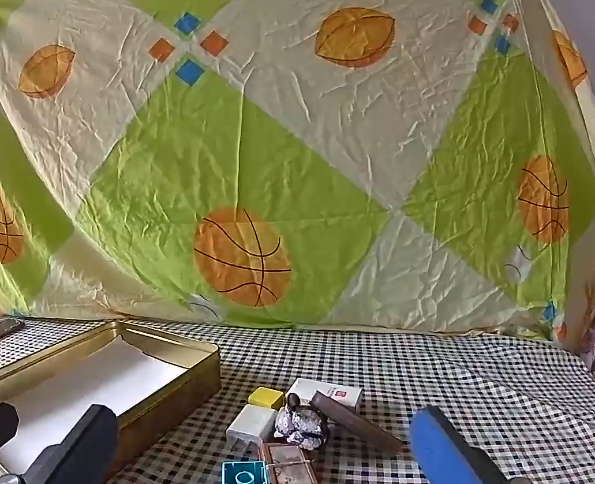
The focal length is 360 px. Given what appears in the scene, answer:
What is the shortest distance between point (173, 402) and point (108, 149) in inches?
17.08

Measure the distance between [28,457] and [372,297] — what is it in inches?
20.56

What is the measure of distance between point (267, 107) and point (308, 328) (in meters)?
0.365

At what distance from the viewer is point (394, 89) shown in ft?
1.737

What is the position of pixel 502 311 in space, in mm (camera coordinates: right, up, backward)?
(377, -107, -560)

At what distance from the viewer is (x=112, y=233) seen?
55.2 cm

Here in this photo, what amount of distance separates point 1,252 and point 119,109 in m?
0.379

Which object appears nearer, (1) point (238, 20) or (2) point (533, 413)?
(2) point (533, 413)

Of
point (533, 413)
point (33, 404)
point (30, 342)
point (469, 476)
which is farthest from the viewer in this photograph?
point (30, 342)

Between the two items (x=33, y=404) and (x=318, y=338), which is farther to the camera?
(x=318, y=338)

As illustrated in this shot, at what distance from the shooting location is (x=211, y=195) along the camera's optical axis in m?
0.541

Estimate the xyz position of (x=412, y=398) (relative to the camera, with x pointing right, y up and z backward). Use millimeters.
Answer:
(144, -182, -384)

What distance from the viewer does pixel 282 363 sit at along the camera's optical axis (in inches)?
18.71

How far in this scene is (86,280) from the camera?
0.575 m

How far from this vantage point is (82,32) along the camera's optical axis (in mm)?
498

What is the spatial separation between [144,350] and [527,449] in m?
0.510

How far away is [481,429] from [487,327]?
0.969 feet

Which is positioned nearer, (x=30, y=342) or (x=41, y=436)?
(x=41, y=436)

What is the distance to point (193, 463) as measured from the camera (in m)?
0.257

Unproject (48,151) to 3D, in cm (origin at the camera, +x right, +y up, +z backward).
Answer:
(-44.5, 19.0, -52.1)

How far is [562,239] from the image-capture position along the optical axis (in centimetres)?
53.7

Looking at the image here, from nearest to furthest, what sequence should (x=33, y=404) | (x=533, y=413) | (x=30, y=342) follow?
1. (x=33, y=404)
2. (x=533, y=413)
3. (x=30, y=342)

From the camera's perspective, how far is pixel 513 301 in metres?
0.558
